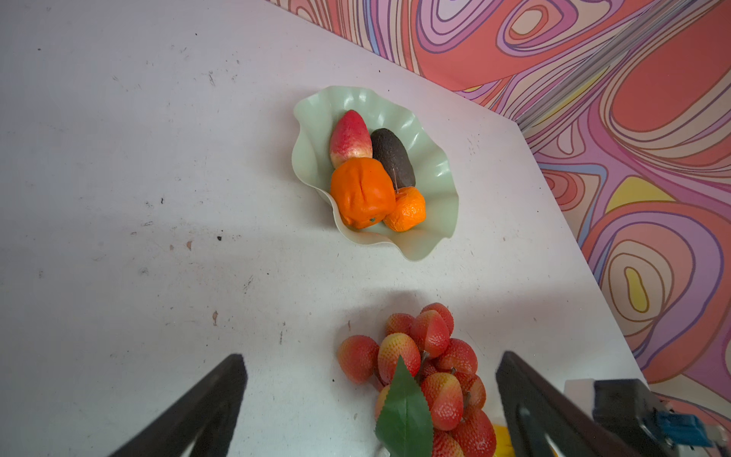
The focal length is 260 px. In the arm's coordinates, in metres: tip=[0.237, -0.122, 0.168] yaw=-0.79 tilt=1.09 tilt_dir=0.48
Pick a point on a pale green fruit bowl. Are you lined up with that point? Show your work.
Pale green fruit bowl: at (321, 110)
Where the gripper would land, going straight down: (269, 384)
Offset right in the image ≈ -0.001 m
Offset up in the image ≈ 0.264 m
Image right, in the arm's axes = (cos(yaw), sin(yaw)) = (cos(-0.79), sin(-0.79)) = (0.704, -0.710)
Image up, in the arm's axes = (-sin(yaw), cos(yaw)) = (0.710, 0.704)
Move = offset right * image right + offset up * image up = -0.001 * (0.704, -0.710) + 0.264 * (0.710, 0.704) = (0.187, 0.187) m
Target = tip + move = (0.237, -0.122) + (0.187, 0.187) = (0.424, 0.065) m
Length of the move = sqrt(0.187^2 + 0.187^2) = 0.264 m
Lined up (within 0.02 m)? 0.264 >= 0.02, so no
